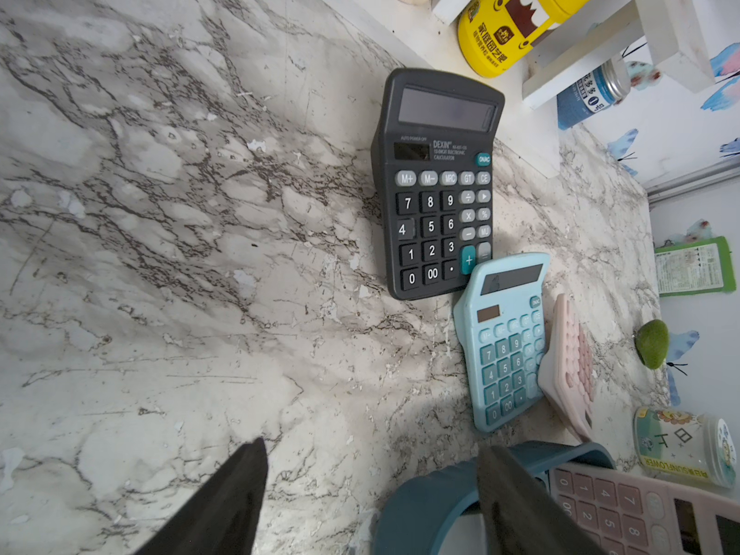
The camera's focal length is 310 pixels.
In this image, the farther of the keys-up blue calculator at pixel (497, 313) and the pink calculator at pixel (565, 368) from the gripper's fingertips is the pink calculator.
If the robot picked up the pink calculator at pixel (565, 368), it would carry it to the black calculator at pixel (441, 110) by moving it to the left in the frame.
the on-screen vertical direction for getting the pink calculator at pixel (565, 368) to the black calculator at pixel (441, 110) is up
